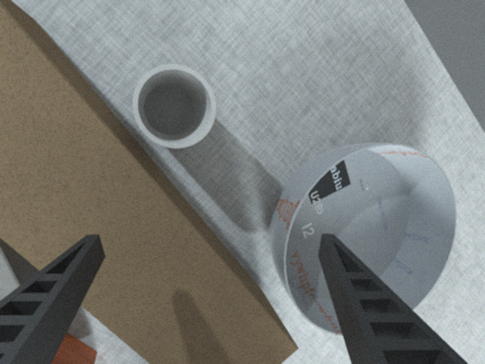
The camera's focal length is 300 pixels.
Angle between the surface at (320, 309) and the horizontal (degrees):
80
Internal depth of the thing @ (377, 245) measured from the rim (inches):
1.6
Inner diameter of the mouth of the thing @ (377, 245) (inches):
5.8
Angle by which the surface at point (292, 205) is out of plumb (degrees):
2
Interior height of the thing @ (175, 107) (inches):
2.1
